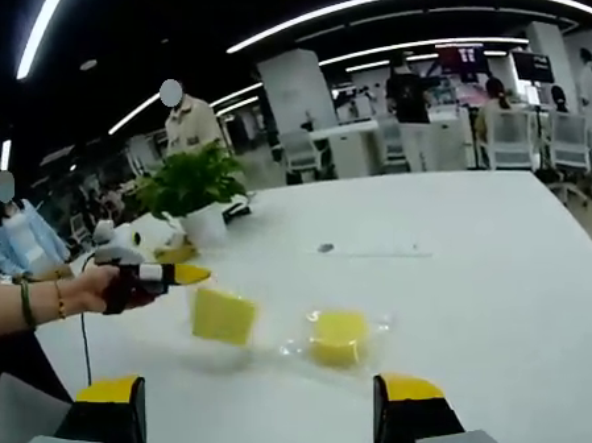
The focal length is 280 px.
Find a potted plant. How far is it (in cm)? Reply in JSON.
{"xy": [193, 182], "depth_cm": 83.2}
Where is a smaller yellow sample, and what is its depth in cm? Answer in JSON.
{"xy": [342, 334], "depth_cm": 35.5}
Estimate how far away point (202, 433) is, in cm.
31.8
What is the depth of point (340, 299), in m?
0.48
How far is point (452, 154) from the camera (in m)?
2.32
